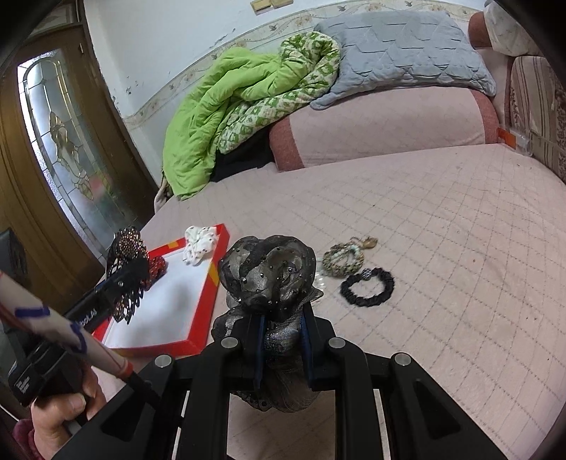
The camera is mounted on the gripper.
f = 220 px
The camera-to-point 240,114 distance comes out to 66.6 cm.
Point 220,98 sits 62.5 cm from the camera.
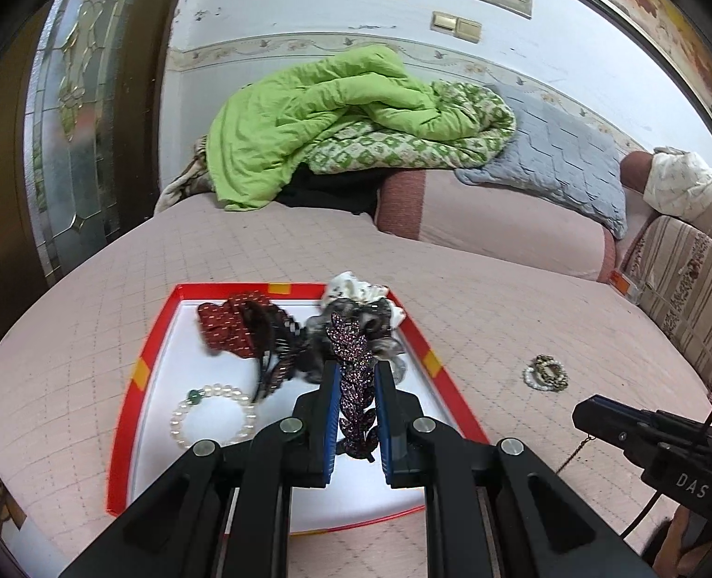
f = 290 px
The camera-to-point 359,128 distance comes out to 65.9 cm.
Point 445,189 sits 64.5 cm from the camera.
